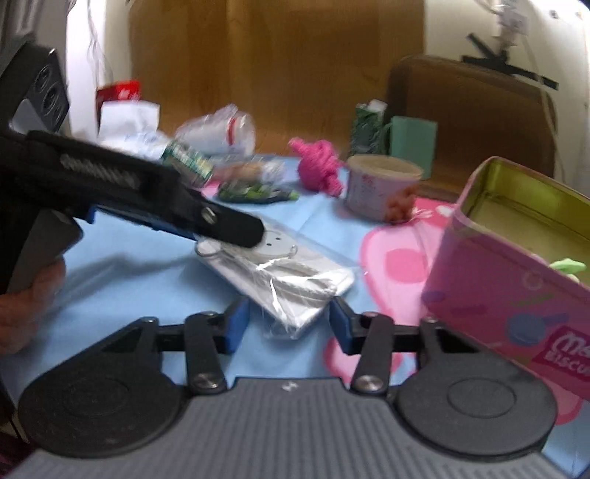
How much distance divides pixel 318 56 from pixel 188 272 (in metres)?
0.48

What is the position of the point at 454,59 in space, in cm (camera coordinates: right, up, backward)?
(31.6, 33.6, -36.6)

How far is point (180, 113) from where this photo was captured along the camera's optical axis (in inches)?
25.37

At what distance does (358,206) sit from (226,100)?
18.40 inches

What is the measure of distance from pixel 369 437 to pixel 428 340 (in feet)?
0.15

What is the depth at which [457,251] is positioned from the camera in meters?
0.14

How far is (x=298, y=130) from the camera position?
1.839 feet

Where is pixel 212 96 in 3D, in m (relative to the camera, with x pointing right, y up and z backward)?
(-0.179, 0.343, -0.591)

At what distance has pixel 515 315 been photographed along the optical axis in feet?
0.39

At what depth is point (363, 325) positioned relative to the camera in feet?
0.33

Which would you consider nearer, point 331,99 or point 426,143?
point 426,143

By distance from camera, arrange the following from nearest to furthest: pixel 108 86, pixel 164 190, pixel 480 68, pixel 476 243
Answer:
pixel 164 190 → pixel 476 243 → pixel 480 68 → pixel 108 86

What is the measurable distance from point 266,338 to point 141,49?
0.84 m

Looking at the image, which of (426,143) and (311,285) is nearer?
(311,285)

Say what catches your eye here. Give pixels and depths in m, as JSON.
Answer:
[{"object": "smiley keychain", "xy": [291, 273], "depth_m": 0.149}, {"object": "paper cup", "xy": [380, 188], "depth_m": 0.270}, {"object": "open pink tin", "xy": [516, 291], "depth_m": 0.116}, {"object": "pink knitted toy", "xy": [317, 166], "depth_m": 0.342}, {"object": "blue cartoon tablecloth", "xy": [122, 273], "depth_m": 0.205}]

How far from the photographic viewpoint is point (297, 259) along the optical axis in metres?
0.16

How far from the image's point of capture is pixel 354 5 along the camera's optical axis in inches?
14.61

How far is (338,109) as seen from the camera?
1.662ft
